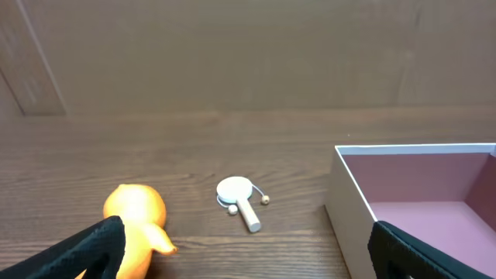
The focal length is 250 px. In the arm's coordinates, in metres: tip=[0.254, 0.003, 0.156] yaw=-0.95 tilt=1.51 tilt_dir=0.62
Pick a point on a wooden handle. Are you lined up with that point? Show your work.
Wooden handle: pixel (252, 221)
Going straight down, the gripper lands: below the picture
Offset right in the picture ≈ 0.003 m
Offset up in the picture ≈ 0.143 m
Picture right, in the arm's axes = (cos(yaw), sin(yaw)) = (cos(-0.95), sin(-0.95)) = (0.582, -0.813)
Picture up, in the arm's axes = (-sin(yaw), cos(yaw)) = (0.813, 0.582)
Move = offset right * picture right + offset up * picture up = 0.003 * (0.582, -0.813) + 0.143 * (0.813, 0.582) = (0.118, 0.081) m
New position = tip + move = (0.254, 0.003) + (0.118, 0.081) = (0.372, 0.084) m
Distance to move = sqrt(0.118^2 + 0.081^2) = 0.143 m
Lined up (within 0.02 m)? 0.143 >= 0.02, so no
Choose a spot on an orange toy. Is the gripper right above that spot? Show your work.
Orange toy: pixel (135, 202)
Going straight down, the gripper lands: below the picture
Offset right in the picture ≈ -0.121 m
Offset up in the picture ≈ 0.130 m
Picture right, in the arm's axes = (cos(yaw), sin(yaw)) = (cos(-0.95), sin(-0.95)) = (0.582, -0.813)
Picture up, in the arm's axes = (-sin(yaw), cos(yaw)) = (0.813, 0.582)
Move = offset right * picture right + offset up * picture up = -0.121 * (0.582, -0.813) + 0.130 * (0.813, 0.582) = (0.035, 0.174) m
New position = tip + move = (0.254, 0.003) + (0.035, 0.174) = (0.289, 0.177) m
Distance to move = sqrt(0.035^2 + 0.174^2) = 0.177 m
Lined up (within 0.02 m)? 0.177 >= 0.02, so no
